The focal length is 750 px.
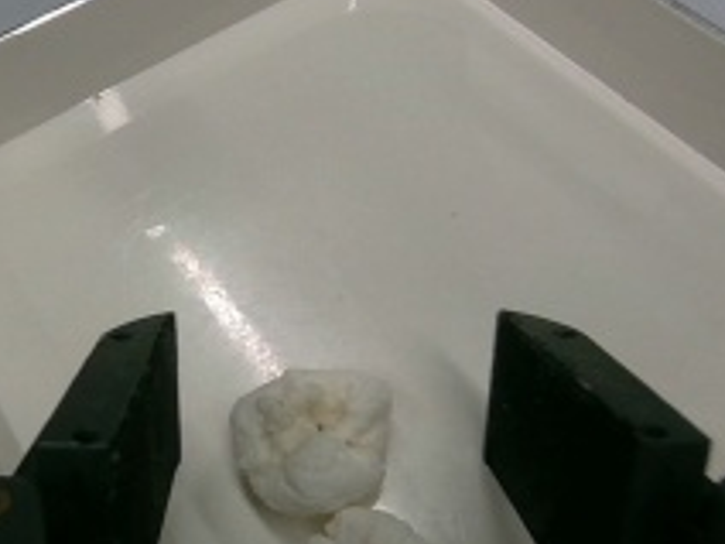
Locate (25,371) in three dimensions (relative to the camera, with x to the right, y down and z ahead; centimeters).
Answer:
(-5.7, 1.7, 12.0)

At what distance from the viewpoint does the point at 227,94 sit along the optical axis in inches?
6.20

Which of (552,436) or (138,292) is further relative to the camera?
(138,292)

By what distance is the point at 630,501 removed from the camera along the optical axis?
69mm

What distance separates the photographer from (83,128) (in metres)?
0.152

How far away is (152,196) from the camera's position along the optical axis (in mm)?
142

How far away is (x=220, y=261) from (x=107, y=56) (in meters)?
0.055

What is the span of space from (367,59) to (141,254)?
0.066 m

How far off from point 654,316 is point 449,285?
0.034m

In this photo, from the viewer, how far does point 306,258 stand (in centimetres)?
13.4

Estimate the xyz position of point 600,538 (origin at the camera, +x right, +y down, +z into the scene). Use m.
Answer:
(0.023, 0.026, 0.074)

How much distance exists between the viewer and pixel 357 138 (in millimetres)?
150

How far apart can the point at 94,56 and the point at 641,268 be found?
114 mm

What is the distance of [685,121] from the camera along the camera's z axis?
0.487ft

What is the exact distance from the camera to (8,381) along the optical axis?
0.119 metres

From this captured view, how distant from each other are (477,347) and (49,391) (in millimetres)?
71

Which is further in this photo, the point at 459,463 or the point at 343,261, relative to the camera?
the point at 343,261

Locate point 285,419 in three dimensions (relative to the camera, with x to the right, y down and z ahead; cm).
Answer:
(-1.2, 2.2, 11.1)

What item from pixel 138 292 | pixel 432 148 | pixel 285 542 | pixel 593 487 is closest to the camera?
pixel 593 487

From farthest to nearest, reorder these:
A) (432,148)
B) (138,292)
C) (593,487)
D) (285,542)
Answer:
1. (432,148)
2. (138,292)
3. (285,542)
4. (593,487)

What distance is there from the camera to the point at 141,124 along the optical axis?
0.500 ft

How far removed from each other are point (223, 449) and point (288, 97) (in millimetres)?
78

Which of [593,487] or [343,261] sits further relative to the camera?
[343,261]
